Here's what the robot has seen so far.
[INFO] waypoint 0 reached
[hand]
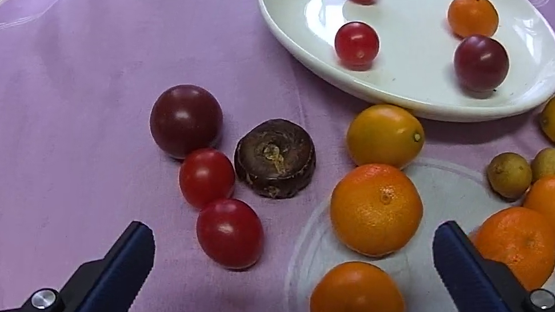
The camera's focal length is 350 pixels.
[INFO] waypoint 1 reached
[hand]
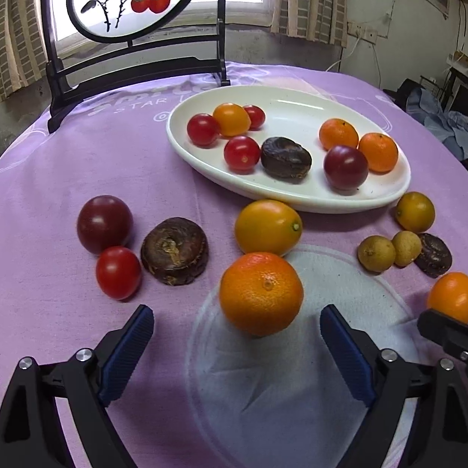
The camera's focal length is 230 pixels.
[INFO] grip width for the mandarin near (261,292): 41 mm
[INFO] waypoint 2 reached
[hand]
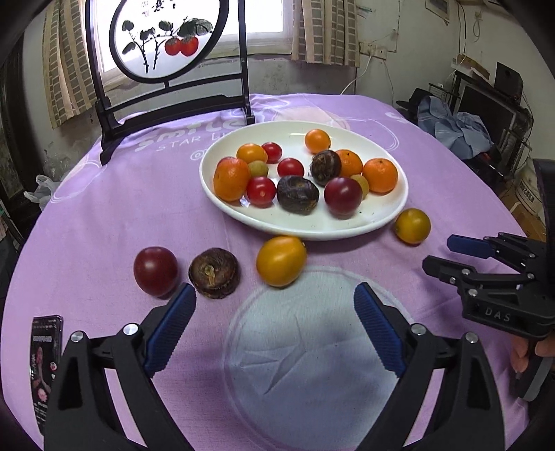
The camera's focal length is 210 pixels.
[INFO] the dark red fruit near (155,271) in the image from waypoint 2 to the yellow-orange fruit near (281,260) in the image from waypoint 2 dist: 99 mm
